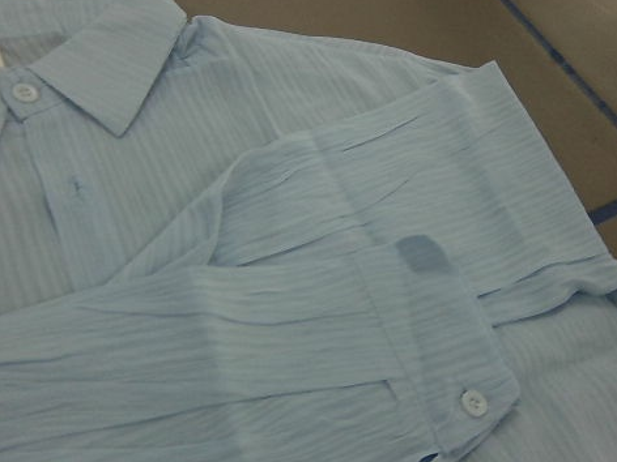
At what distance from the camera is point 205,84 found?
0.364 m

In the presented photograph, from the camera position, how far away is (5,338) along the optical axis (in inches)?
10.41

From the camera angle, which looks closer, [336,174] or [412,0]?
[336,174]

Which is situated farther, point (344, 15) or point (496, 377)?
point (344, 15)

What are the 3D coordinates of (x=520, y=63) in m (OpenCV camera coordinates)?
(0.156, -0.123, 0.437)

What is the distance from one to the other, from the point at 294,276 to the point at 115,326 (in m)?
0.088

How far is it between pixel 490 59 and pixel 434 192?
137 millimetres

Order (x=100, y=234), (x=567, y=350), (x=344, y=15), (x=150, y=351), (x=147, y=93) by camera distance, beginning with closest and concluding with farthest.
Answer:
1. (x=150, y=351)
2. (x=100, y=234)
3. (x=567, y=350)
4. (x=147, y=93)
5. (x=344, y=15)

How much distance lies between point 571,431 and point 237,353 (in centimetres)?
16.8

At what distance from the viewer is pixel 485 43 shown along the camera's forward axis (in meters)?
0.440

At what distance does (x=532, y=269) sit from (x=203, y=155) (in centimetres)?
19.6

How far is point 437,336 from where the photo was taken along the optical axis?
1.012ft

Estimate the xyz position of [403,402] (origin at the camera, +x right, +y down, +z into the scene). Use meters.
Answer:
(0.045, 0.081, 0.286)

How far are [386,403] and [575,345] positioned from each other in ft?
0.380

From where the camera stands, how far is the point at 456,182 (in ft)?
1.200

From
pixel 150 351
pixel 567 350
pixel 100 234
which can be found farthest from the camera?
pixel 567 350

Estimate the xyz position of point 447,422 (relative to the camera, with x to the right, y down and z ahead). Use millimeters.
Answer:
(65, 90, 285)

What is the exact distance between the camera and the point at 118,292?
28.4 cm

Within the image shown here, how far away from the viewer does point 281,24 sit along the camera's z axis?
0.404 metres

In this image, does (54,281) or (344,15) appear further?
(344,15)

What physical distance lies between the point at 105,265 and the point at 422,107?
221 millimetres

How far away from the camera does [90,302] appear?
0.279 metres

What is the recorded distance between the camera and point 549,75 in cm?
43.7
